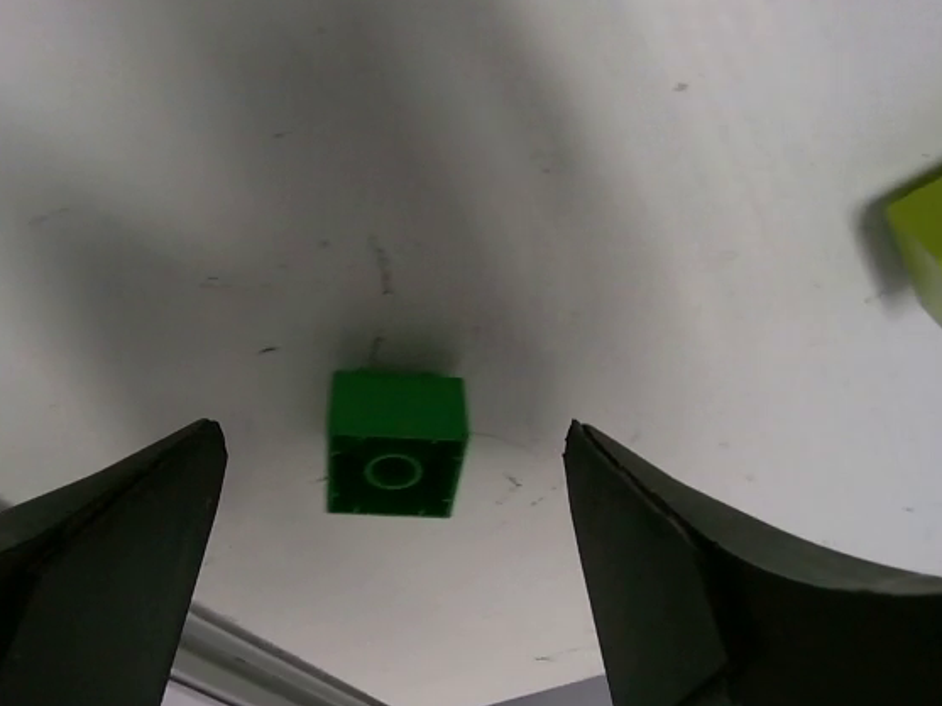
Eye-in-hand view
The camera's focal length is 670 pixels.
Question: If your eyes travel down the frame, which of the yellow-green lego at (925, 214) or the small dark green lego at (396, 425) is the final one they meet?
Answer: the small dark green lego

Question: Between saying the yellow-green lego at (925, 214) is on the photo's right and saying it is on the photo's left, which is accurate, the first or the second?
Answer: the first

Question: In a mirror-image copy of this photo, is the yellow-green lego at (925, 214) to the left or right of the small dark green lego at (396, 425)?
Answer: left

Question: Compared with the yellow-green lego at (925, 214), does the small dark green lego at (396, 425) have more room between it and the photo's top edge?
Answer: yes

